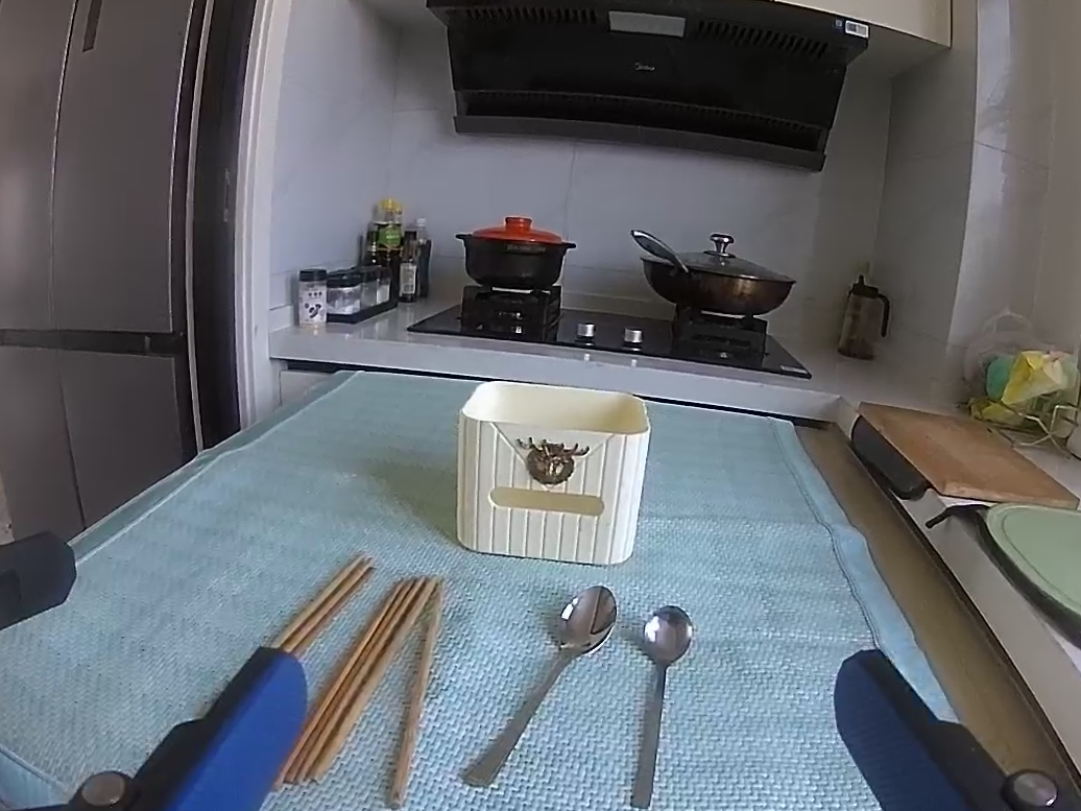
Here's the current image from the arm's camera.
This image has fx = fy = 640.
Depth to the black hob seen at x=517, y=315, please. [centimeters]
129 cm
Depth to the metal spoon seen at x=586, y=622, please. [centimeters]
47 cm
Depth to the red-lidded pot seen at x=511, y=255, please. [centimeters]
125 cm
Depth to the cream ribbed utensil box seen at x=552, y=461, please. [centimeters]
54 cm
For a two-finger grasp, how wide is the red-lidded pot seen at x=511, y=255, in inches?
8 in
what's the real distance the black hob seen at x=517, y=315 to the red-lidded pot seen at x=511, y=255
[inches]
5 in
